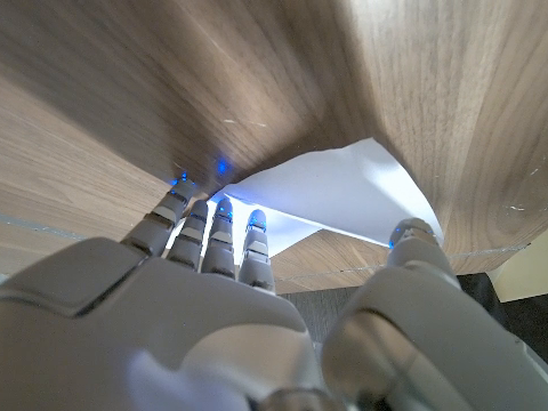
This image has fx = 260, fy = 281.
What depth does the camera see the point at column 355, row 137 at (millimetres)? 156 millimetres
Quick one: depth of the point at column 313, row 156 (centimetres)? 15.1 centimetres
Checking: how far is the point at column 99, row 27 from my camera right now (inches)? 3.5 inches
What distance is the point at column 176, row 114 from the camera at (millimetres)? 126 millimetres
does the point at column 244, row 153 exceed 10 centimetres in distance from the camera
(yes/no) yes
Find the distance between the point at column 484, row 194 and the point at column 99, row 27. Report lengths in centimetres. 28.6 centimetres
